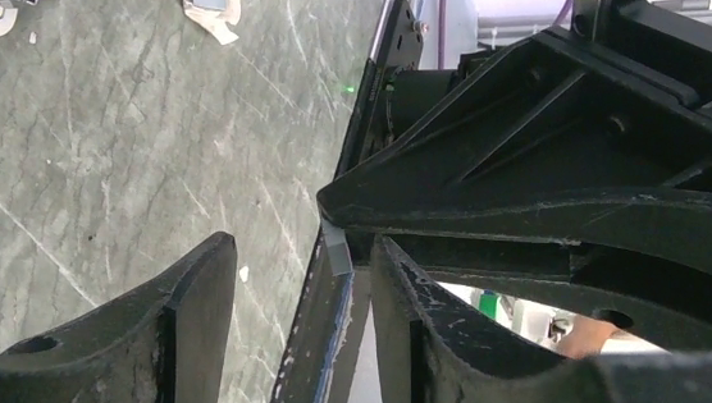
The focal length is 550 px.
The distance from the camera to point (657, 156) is 13.6 cm.
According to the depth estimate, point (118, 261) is 25.1 cm from the camera.
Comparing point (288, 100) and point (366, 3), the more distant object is point (366, 3).
